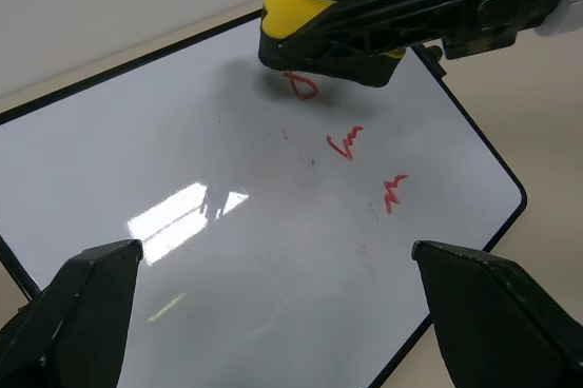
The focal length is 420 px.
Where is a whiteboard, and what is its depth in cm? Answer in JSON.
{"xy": [279, 291], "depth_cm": 19.3}
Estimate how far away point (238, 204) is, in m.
0.20
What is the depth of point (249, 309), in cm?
18.5
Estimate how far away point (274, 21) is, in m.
0.18
